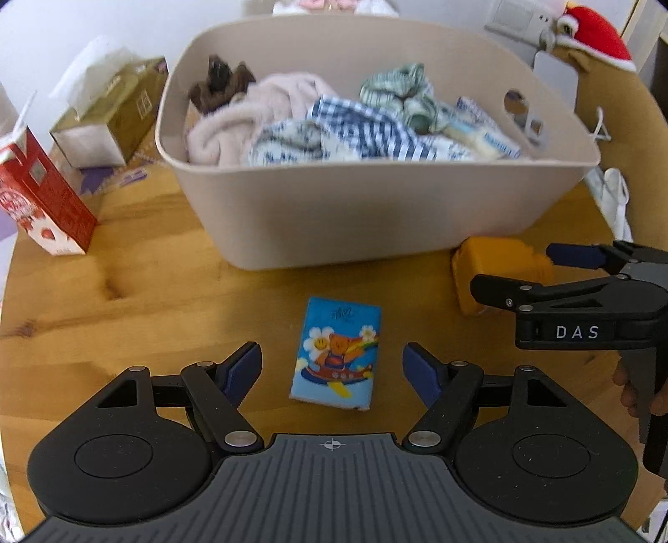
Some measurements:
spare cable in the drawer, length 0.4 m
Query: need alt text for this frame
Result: Wrist-camera view of a dark gripper reaching toward a wooden tabletop with household items on it.
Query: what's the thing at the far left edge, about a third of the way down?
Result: It's a red and white drink carton with a straw.
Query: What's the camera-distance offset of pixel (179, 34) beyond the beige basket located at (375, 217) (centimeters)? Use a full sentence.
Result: The depth offset of pixel (179, 34) relative to the beige basket located at (375, 217) is 11.7 cm.
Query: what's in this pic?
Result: A black gripper is over a wooden table with a small blue packet with a cartoon bear on it, a beige bin of cloth items behind it, and a red carton and a tissue pack off to the left.
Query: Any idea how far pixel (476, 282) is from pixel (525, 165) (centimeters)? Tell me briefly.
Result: Pixel (476, 282) and pixel (525, 165) sit about 8.4 cm from each other.
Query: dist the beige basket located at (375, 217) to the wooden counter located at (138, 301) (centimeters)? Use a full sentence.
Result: A straight line from the beige basket located at (375, 217) to the wooden counter located at (138, 301) would be 18.7 cm long.
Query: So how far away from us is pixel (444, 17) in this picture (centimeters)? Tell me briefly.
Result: Pixel (444, 17) is at a depth of 33.0 cm.
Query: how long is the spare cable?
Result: The spare cable is 0.4 m long.
